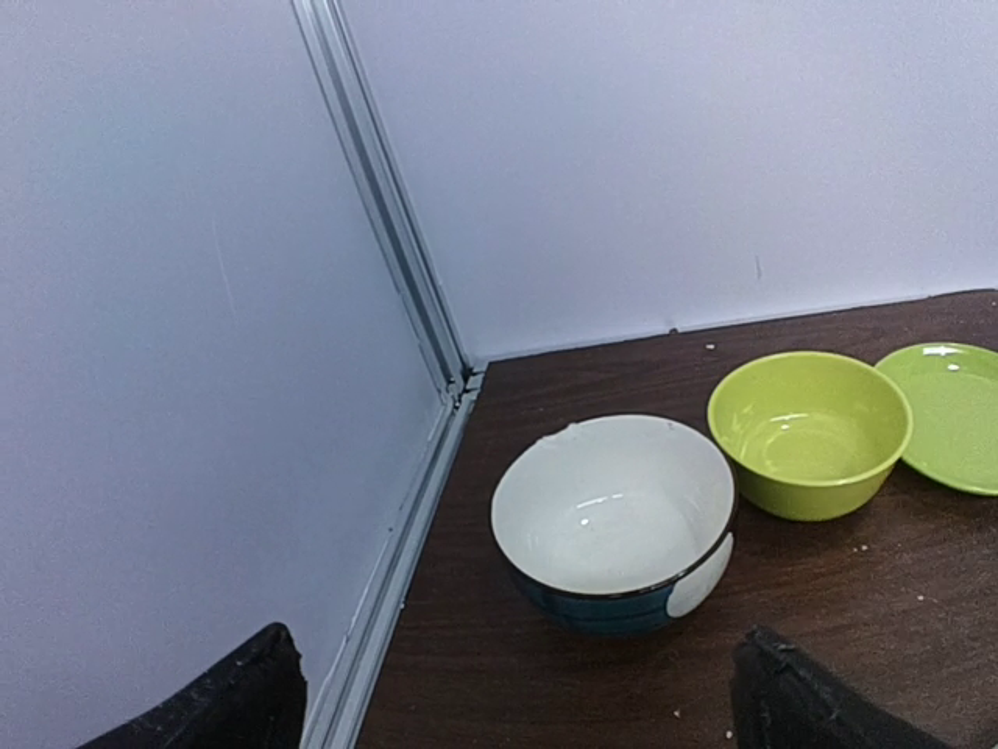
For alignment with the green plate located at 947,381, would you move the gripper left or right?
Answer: Right.
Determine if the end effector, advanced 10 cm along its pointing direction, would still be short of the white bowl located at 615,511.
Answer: Yes.
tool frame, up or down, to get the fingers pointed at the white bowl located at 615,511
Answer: Down.
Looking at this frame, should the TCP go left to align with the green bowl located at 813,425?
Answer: No.
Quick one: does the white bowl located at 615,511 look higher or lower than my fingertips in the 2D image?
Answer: Higher.
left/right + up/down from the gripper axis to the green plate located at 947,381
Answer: Right by 30.3 cm, then down by 2.4 cm.
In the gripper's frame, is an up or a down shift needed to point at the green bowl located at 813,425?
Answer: Down.
